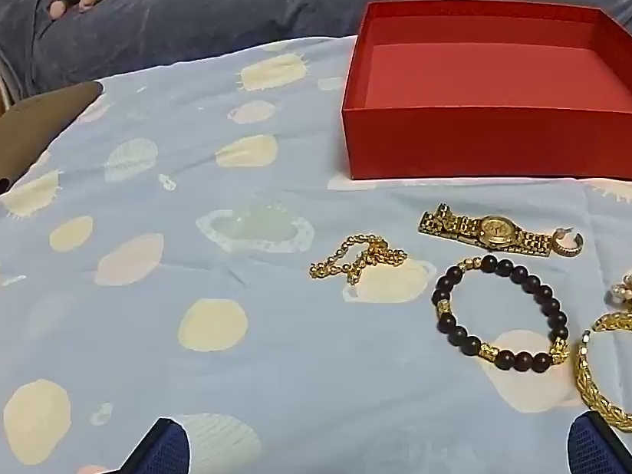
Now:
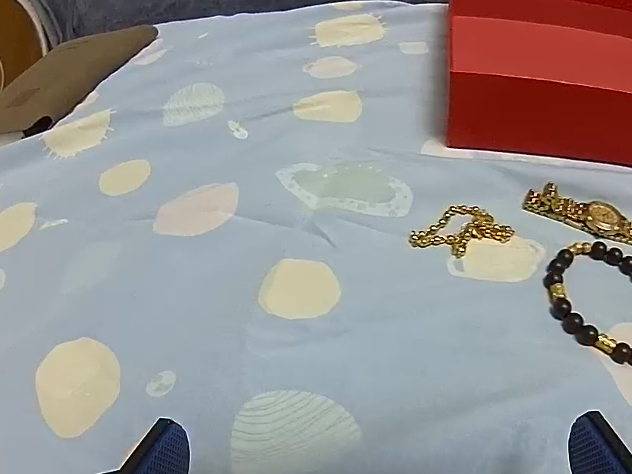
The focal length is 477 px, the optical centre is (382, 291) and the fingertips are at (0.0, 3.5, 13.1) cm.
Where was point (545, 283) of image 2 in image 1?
[433, 300]
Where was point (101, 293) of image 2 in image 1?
[53, 340]
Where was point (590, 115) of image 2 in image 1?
[483, 133]
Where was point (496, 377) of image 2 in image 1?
[381, 390]
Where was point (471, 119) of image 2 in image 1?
[371, 152]
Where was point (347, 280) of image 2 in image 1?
[254, 314]
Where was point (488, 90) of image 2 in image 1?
[384, 123]
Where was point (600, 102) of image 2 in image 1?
[498, 120]
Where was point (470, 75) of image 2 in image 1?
[362, 112]
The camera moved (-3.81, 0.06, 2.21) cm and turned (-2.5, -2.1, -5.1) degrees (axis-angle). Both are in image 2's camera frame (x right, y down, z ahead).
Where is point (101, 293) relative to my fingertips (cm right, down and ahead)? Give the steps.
Match in image 1: (53, 340)
Lens distortion: too large to triangulate
Depth by eye ≈ 19.9 cm
Right of the camera ≈ -13.4 cm
Down from the camera ≈ 0.1 cm
Offset = (right, down, depth) - fingertips = (-13.4, 0.1, 19.9) - (0.0, 3.5, 13.1) = (-13.4, -3.4, 6.8) cm
Is that point where the fingertips would close? no
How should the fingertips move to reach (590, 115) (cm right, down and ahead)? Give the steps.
Match in image 1: (483, 133)
Lens distortion: too large to triangulate
Depth by eye ≈ 22.9 cm
Right of the camera ≈ 11.4 cm
Down from the camera ≈ -9.6 cm
Offset = (right, down, depth) - fingertips = (11.4, -9.6, 22.9) - (0.0, 3.5, 13.1) = (11.4, -13.1, 9.8) cm
Is that point where the fingertips would close? no
